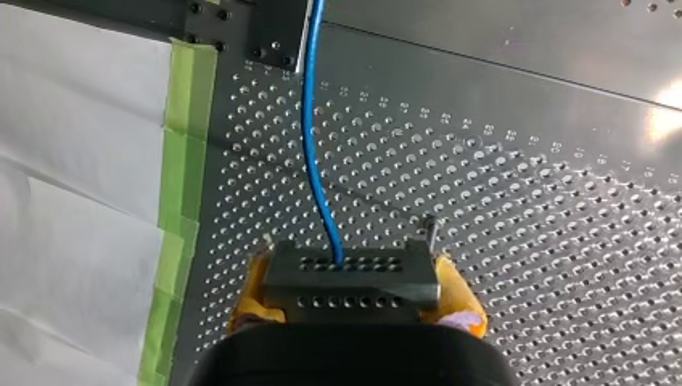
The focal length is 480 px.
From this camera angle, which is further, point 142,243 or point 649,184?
point 142,243

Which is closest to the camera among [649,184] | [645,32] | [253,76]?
[645,32]

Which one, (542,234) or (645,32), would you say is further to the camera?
(542,234)

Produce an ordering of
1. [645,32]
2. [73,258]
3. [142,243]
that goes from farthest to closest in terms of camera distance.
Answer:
1. [73,258]
2. [142,243]
3. [645,32]

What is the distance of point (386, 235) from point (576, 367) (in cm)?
23.3

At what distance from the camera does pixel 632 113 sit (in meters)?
0.409

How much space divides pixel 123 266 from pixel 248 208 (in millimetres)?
199

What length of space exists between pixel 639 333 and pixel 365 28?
38.8 centimetres

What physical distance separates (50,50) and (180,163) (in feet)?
0.624

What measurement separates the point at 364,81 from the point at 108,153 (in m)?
0.311

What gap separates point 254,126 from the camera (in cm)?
49.9

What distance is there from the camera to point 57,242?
0.626m

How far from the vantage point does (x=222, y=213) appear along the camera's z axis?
54.1 cm

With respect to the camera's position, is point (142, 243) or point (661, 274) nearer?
point (661, 274)

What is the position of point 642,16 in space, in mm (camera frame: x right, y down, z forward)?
(239, -151, 386)

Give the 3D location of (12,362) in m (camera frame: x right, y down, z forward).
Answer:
(-0.509, 0.240, 0.744)

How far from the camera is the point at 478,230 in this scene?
1.554ft

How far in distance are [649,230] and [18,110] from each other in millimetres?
686

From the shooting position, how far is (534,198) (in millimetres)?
451

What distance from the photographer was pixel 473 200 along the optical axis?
18.33 inches

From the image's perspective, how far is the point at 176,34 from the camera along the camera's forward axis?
496mm

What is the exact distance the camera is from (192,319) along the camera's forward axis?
600mm

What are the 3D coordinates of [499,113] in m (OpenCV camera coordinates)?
(0.140, -0.084, 0.436)
